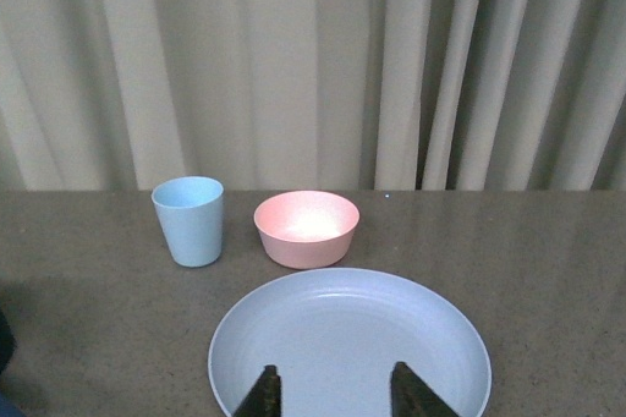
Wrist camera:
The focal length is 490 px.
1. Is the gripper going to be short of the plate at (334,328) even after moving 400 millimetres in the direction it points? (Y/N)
N
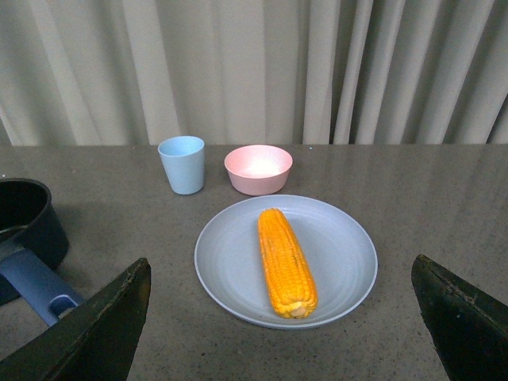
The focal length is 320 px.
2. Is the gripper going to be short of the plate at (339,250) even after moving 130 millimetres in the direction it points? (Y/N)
Y
